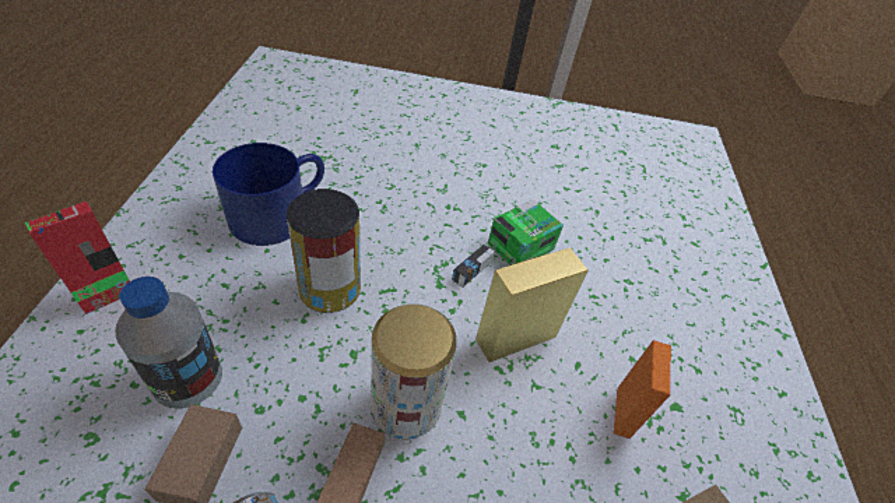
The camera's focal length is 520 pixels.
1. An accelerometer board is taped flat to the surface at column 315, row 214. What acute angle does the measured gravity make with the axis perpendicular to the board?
0 degrees
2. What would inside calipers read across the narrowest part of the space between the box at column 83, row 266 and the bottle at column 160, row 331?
9 cm
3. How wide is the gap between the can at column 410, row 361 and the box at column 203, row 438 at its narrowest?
11 cm
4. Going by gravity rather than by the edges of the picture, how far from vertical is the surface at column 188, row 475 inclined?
90 degrees
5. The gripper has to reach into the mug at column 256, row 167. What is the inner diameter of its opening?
9 cm
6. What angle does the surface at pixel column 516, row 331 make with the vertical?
0 degrees
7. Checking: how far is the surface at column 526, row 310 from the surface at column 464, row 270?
12 cm
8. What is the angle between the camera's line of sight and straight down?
43 degrees
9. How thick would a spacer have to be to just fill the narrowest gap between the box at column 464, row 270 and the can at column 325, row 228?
10 cm
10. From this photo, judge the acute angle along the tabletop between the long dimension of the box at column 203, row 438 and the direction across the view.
81 degrees
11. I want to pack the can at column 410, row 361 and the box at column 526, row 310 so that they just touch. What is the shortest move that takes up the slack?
6 cm
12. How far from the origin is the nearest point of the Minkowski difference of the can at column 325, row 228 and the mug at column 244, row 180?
6 cm
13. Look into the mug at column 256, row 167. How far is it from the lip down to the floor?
7 cm
